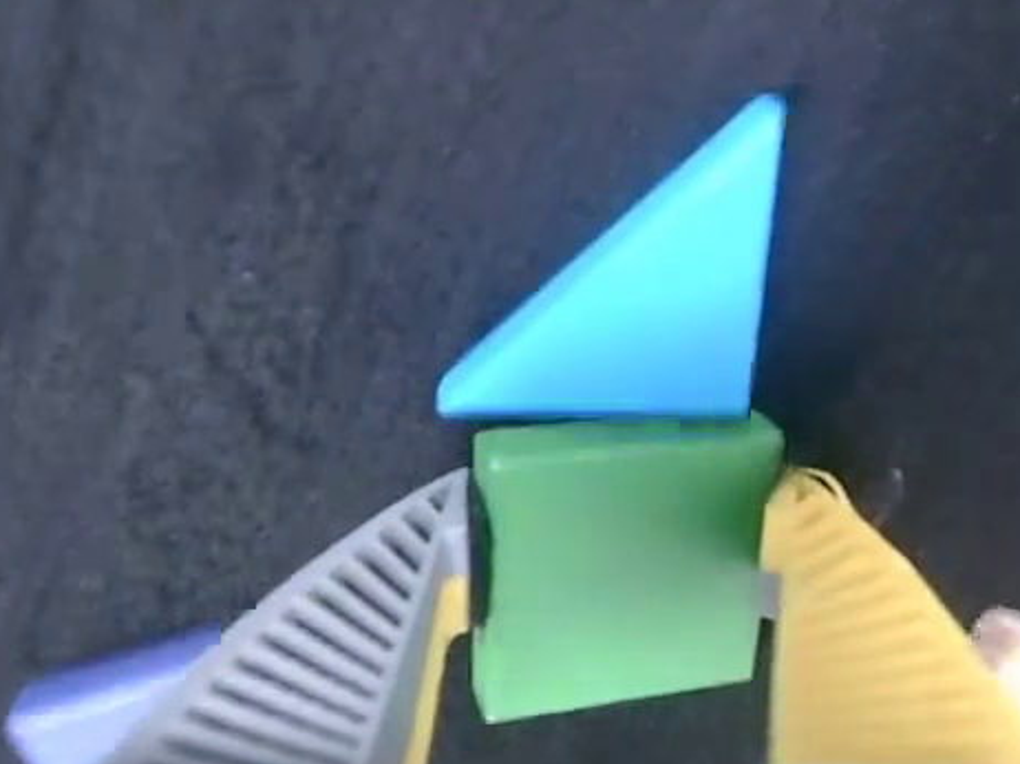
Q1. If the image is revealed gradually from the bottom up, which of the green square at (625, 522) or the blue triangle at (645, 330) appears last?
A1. The blue triangle

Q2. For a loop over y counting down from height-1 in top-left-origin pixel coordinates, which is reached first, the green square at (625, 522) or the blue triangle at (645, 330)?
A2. The green square

